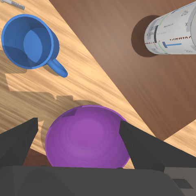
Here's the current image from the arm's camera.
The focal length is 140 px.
Q1. Left or right: which way must the jaws travel to line up with the bolt?
A1. Left

Q2. Hey, is the bowl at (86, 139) within 32 centimeters of your fingertips right now?
A2. Yep

Q3. How far are the gripper fingertips from the mug?
A3. 20.2 centimeters

Q4. Give me the range from the camera to the bolt.
A4. 24.7 centimeters

Q5. What's the left-right separation from the fingertips to the can?
A5. Right 12.7 centimeters

Q6. From the wrist camera's point of view, how high or low is the bolt relative to the gripper's aim?
A6. Up 14.9 centimeters

Q7. How far should I advance the hand so its fingertips are level with the can?
A7. 6.8 centimeters

